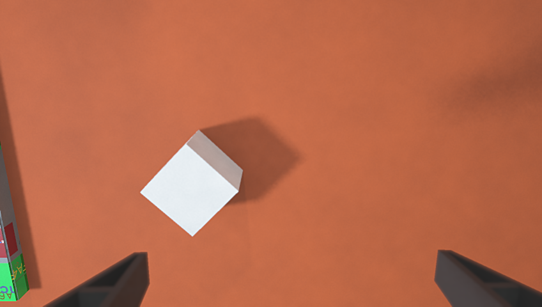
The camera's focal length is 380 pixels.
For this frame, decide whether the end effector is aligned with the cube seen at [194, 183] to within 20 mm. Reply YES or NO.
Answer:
NO.
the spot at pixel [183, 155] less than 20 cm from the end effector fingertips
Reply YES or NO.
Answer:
YES.
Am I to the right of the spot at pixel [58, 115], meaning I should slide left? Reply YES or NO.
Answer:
YES.
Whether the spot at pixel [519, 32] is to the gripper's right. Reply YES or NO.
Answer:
YES.
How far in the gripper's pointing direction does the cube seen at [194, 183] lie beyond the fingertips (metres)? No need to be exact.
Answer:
Around 0.09 m forward.
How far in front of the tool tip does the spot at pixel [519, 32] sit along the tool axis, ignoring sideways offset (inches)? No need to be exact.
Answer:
5 in from the fingertips.
